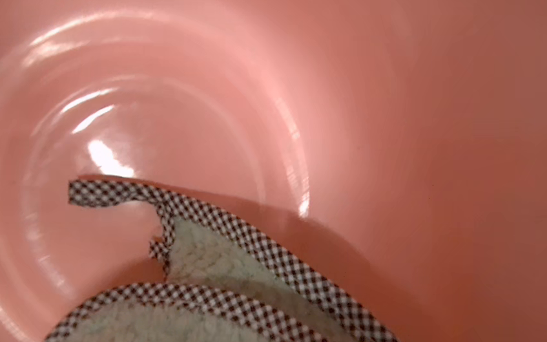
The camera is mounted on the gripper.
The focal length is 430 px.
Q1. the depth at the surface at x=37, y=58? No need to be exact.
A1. I'd say 10 centimeters.

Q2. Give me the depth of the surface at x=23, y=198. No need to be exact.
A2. Looks like 11 centimeters.

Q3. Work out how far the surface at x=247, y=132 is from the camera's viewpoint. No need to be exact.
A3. It's 11 centimeters away.

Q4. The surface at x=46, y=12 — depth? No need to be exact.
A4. Somewhere near 10 centimeters.

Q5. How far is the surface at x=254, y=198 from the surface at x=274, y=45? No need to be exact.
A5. The distance is about 3 centimeters.

